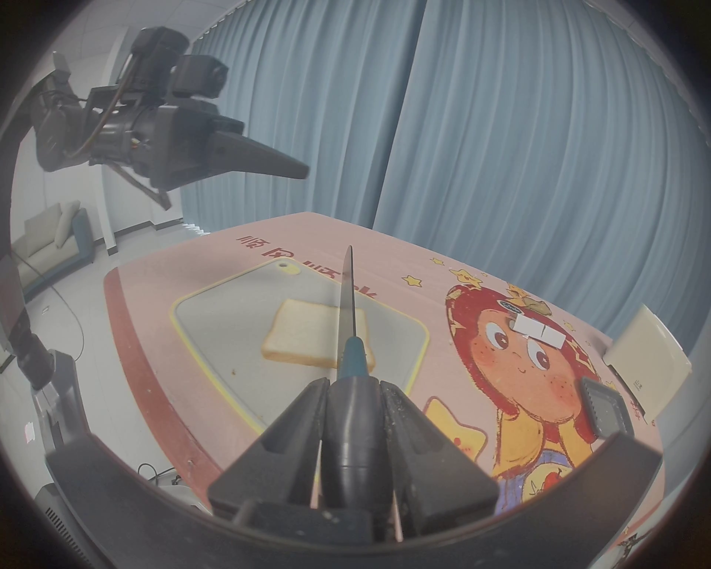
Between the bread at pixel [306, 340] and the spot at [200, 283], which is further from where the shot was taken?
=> That's the spot at [200, 283].
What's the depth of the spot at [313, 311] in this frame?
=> It's 8.0 in away.
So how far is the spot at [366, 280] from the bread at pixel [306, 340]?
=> I'd say 6.4 in.
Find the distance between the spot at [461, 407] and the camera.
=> About 5.7 in from the camera.
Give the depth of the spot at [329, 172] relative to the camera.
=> Roughly 41.9 in from the viewpoint.
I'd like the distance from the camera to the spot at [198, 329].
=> Maybe 6.3 in.
